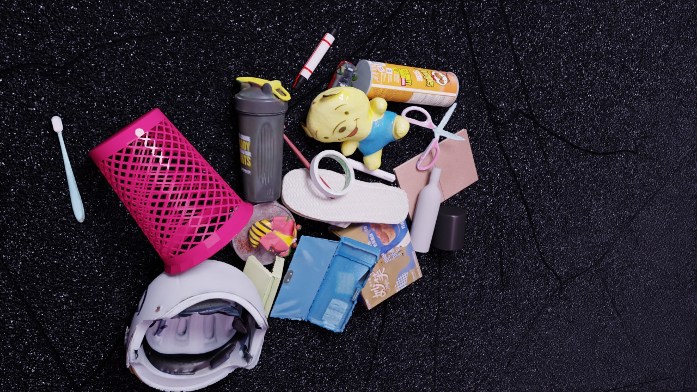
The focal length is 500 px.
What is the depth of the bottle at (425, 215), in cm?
114.9
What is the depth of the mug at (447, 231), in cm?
120.5
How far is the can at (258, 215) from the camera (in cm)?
98.9
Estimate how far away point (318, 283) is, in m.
1.029
